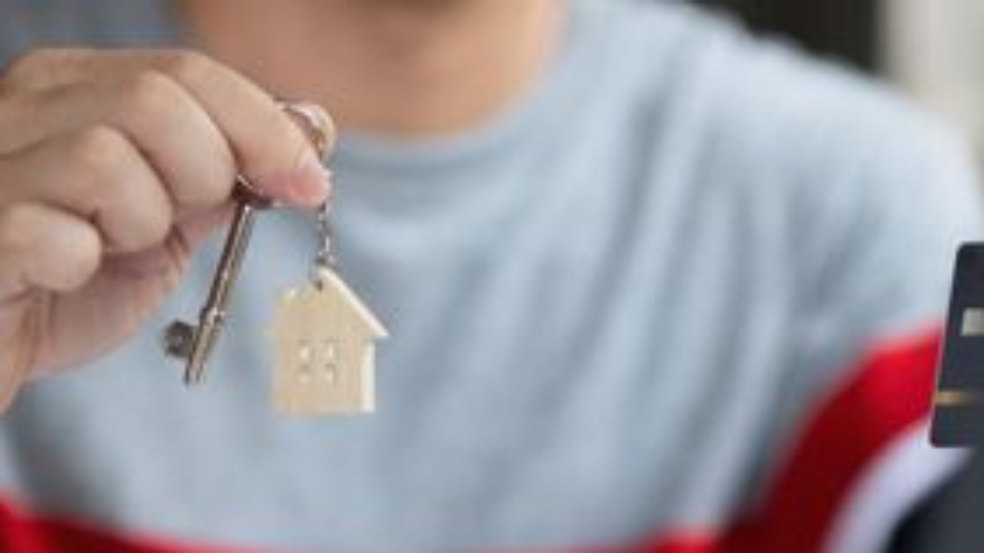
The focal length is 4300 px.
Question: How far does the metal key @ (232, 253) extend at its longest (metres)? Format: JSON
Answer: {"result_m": 0.10}

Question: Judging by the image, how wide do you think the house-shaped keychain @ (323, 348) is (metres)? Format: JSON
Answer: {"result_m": 0.04}

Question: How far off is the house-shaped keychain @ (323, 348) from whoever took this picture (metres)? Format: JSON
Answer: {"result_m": 1.34}

